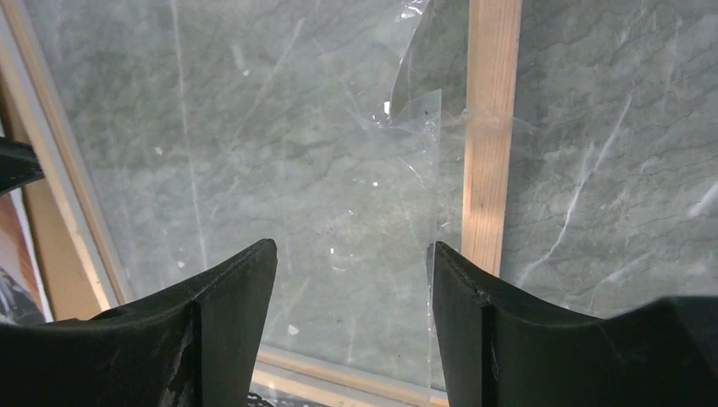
d(point column 461, row 328, point column 280, row 96) (inches)	6.3
point column 429, row 123 depth (inches)	7.1
farther from viewpoint point column 66, row 209 vs point column 461, row 328	point column 66, row 209
